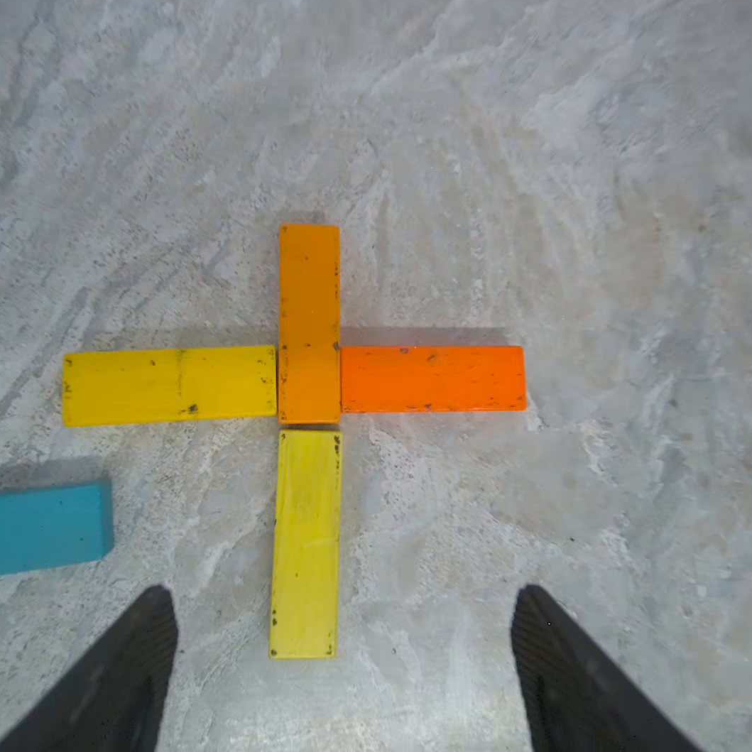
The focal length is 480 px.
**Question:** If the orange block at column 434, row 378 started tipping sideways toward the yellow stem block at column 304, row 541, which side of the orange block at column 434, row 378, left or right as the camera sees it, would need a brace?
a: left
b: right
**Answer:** a

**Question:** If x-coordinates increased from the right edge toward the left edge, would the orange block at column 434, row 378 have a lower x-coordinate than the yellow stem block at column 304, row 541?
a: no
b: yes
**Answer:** b

